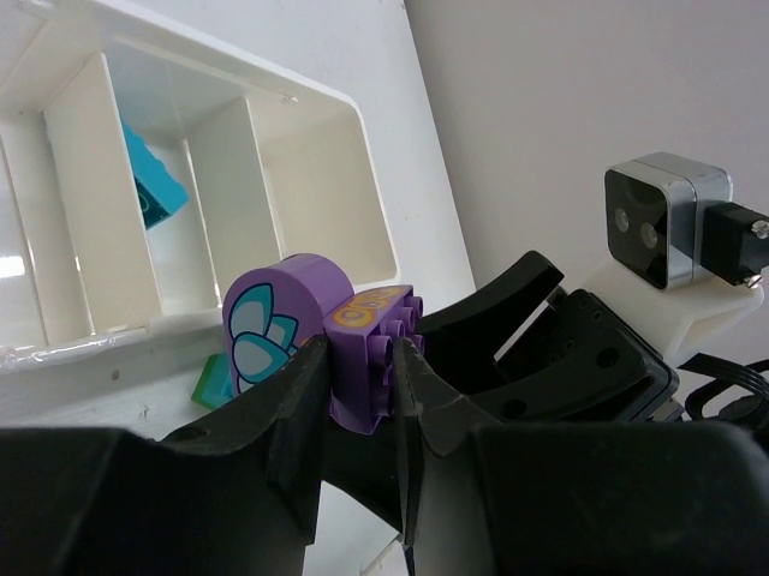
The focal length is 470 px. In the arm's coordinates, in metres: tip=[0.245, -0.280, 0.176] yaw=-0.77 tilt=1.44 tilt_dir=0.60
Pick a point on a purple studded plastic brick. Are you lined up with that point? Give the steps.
Purple studded plastic brick: at (373, 336)
Going straight down, the gripper lands at: (368, 345)
Gap right in the image ≈ -0.007 m
Gap up in the image ≈ 0.000 m
Image right, in the arm's axes = (cos(yaw), sin(yaw)) = (cos(-0.77), sin(-0.77)) = (0.718, -0.696)
Image up, in the arm's axes = (-sin(yaw), cos(yaw)) = (0.696, 0.718)
Move = gap right × image right + gap up × image up = -0.007 × (0.718, -0.696) + 0.000 × (0.696, 0.718) = (-0.005, 0.005) m
New position = tip + move = (0.245, -0.280) + (-0.005, 0.005) = (0.240, -0.275) m
Length of the move = √((-0.005)² + 0.005²) = 0.007 m
Lined up (within 0.02 m)? 0.007 < 0.02, so yes
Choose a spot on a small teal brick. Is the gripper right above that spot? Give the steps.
Small teal brick: at (214, 382)
Going straight down, the gripper lands at: (368, 345)
Gap right in the image ≈ 0.056 m (measured in the arm's xy plane; from this camera angle, the point appears left of the landing spot)
Gap up in the image ≈ 0.025 m (measured in the arm's xy plane; from this camera angle, the point appears below the landing spot)
Image right, in the arm's axes = (cos(yaw), sin(yaw)) = (cos(-0.77), sin(-0.77)) = (0.718, -0.696)
Image up, in the arm's axes = (-sin(yaw), cos(yaw)) = (0.696, 0.718)
Move = gap right × image right + gap up × image up = 0.056 × (0.718, -0.696) + 0.025 × (0.696, 0.718) = (0.058, -0.021) m
New position = tip + move = (0.245, -0.280) + (0.058, -0.021) = (0.303, -0.301) m
Length of the move = √(0.058² + (-0.021)²) = 0.062 m
Lined up (within 0.02 m)? 0.062 ≥ 0.02, so no
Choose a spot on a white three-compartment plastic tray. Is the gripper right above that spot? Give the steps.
White three-compartment plastic tray: at (325, 180)
Going straight down, the gripper lands at: (368, 345)
Gap right in the image ≈ 0.097 m (measured in the arm's xy plane; from this camera angle, the point appears left of the landing spot)
Gap up in the image ≈ 0.184 m
Image right, in the arm's axes = (cos(yaw), sin(yaw)) = (cos(-0.77), sin(-0.77)) = (0.718, -0.696)
Image up, in the arm's axes = (-sin(yaw), cos(yaw)) = (0.696, 0.718)
Move = gap right × image right + gap up × image up = 0.097 × (0.718, -0.696) + 0.184 × (0.696, 0.718) = (0.198, 0.065) m
New position = tip + move = (0.245, -0.280) + (0.198, 0.065) = (0.443, -0.215) m
Length of the move = √(0.198² + 0.065²) = 0.208 m
Lined up (within 0.02 m)? 0.208 ≥ 0.02, so no
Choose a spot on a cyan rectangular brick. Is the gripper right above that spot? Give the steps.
Cyan rectangular brick: at (153, 186)
Going straight down, the gripper lands at: (368, 345)
Gap right in the image ≈ -0.019 m
Gap up in the image ≈ 0.113 m
Image right, in the arm's axes = (cos(yaw), sin(yaw)) = (cos(-0.77), sin(-0.77)) = (0.718, -0.696)
Image up, in the arm's axes = (-sin(yaw), cos(yaw)) = (0.696, 0.718)
Move = gap right × image right + gap up × image up = -0.019 × (0.718, -0.696) + 0.113 × (0.696, 0.718) = (0.065, 0.094) m
New position = tip + move = (0.245, -0.280) + (0.065, 0.094) = (0.310, -0.186) m
Length of the move = √(0.065² + 0.094²) = 0.114 m
Lined up (within 0.02 m)? 0.114 ≥ 0.02, so no
